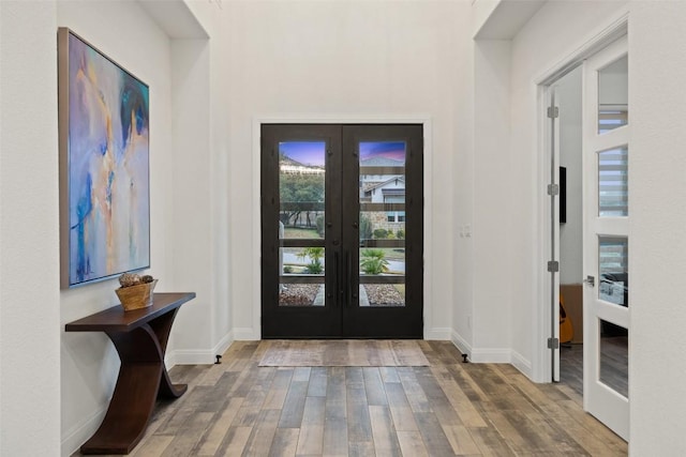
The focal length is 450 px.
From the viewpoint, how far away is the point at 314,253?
15.7 ft

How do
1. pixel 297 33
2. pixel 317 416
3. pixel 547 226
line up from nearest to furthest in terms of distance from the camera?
pixel 317 416
pixel 547 226
pixel 297 33

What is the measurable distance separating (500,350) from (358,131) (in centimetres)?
256

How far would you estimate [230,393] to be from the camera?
10.7 feet

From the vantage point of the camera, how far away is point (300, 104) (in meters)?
4.77

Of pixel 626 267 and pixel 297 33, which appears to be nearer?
pixel 626 267

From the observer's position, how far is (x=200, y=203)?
12.9 feet

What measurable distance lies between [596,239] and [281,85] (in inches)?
132

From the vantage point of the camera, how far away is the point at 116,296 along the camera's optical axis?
2.92m

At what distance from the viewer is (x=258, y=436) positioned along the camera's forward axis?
103 inches

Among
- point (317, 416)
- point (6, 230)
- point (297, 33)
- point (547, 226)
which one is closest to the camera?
point (6, 230)

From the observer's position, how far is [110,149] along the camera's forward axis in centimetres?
279

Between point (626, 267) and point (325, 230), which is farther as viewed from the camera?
point (325, 230)

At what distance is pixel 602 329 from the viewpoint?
109 inches

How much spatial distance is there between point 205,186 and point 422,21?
9.32ft

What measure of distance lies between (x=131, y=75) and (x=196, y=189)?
1.12 metres

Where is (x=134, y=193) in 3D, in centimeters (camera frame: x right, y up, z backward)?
(-144, 24, -312)

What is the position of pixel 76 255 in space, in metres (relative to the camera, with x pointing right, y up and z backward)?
(-1.41, -0.14, -2.40)

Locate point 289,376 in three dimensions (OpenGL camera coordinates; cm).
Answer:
(-43, -119, -365)

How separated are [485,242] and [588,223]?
119 centimetres

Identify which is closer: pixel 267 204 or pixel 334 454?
pixel 334 454

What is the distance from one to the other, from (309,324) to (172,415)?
2.06 metres

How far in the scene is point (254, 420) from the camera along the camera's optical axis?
2.82 metres
